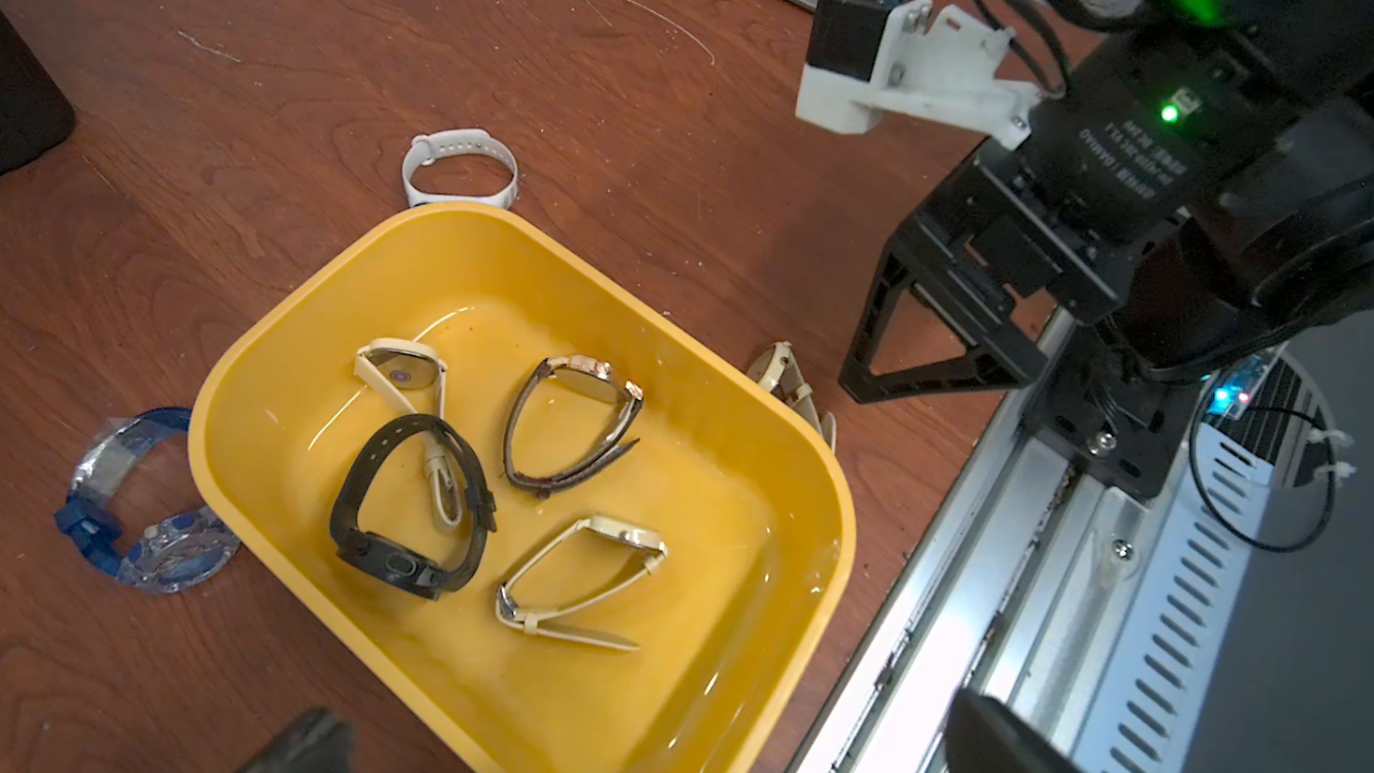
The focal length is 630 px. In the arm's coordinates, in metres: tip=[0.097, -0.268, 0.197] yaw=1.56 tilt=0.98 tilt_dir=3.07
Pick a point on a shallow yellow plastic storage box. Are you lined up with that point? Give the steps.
Shallow yellow plastic storage box: pixel (616, 742)
Where the gripper would land, going straight down: (617, 729)
Error right in the picture ≈ 0.000 m
Error up in the picture ≈ -0.004 m
Picture right, in the arm's axes = (cos(yaw), sin(yaw)) = (cos(1.56), sin(1.56)) = (0.011, 1.000)
Picture up, in the arm's axes = (-sin(yaw), cos(yaw)) = (-1.000, 0.011)
Move = error right × picture right + error up × picture up = 0.000 × (0.011, 1.000) + (-0.004) × (-1.000, 0.011) = (0.004, 0.000) m
New position = tip + move = (0.097, -0.268) + (0.004, 0.000) = (0.101, -0.268) m
Distance to move = √(0.004² + 0.000²) = 0.004 m
Lined up (within 0.02 m)? 0.004 < 0.02, so yes
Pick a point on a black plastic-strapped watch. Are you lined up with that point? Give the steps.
Black plastic-strapped watch: pixel (385, 559)
Where the gripper would land, going straight down: (617, 729)
Error right in the picture ≈ -0.096 m
Error up in the picture ≈ 0.056 m
Picture right, in the arm's axes = (cos(yaw), sin(yaw)) = (cos(1.56), sin(1.56)) = (0.011, 1.000)
Picture up, in the arm's axes = (-sin(yaw), cos(yaw)) = (-1.000, 0.011)
Move = error right × picture right + error up × picture up = -0.096 × (0.011, 1.000) + 0.056 × (-1.000, 0.011) = (-0.057, -0.095) m
New position = tip + move = (0.097, -0.268) + (-0.057, -0.095) = (0.040, -0.363) m
Distance to move = √((-0.057)² + (-0.095)²) = 0.111 m
Lined up (within 0.02 m)? 0.111 ≥ 0.02, so no
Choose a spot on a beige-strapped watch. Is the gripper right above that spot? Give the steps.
Beige-strapped watch: pixel (398, 364)
Where the gripper would land, going straight down: (617, 729)
Error right in the picture ≈ -0.114 m
Error up in the picture ≈ 0.149 m
Picture right, in the arm's axes = (cos(yaw), sin(yaw)) = (cos(1.56), sin(1.56)) = (0.011, 1.000)
Picture up, in the arm's axes = (-sin(yaw), cos(yaw)) = (-1.000, 0.011)
Move = error right × picture right + error up × picture up = -0.114 × (0.011, 1.000) + 0.149 × (-1.000, 0.011) = (-0.150, -0.112) m
New position = tip + move = (0.097, -0.268) + (-0.150, -0.112) = (-0.053, -0.380) m
Distance to move = √((-0.150)² + (-0.112)²) = 0.187 m
Lined up (within 0.02 m)? 0.187 ≥ 0.02, so no
